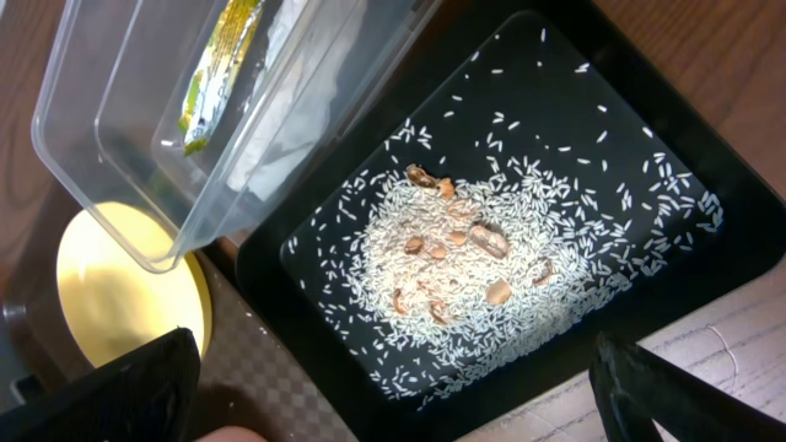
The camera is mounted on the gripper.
How far must the jaws travel forward to reach the level of the black tray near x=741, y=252? A rough figure will do. 10 cm
How far must the jaws travel forward to reach the level of the yellow plate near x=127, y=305? A rough figure will do. 24 cm
To get my fingers lined up with the black tray, which way and how far do I move sideways? A rough figure will do. 18 cm right
